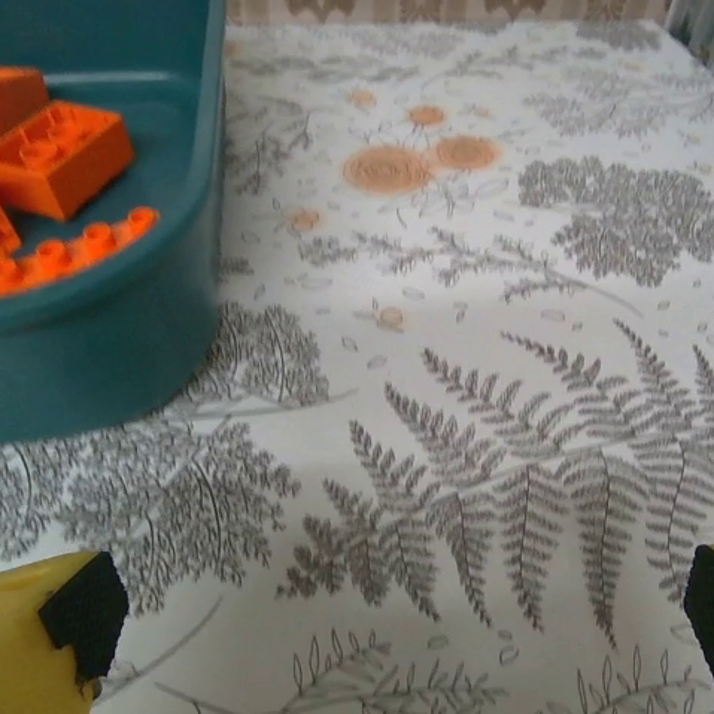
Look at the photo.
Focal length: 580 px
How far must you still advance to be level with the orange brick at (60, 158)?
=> about 161 mm
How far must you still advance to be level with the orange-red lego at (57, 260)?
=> about 116 mm
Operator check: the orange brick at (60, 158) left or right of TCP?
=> left
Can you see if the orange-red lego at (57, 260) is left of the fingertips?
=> yes
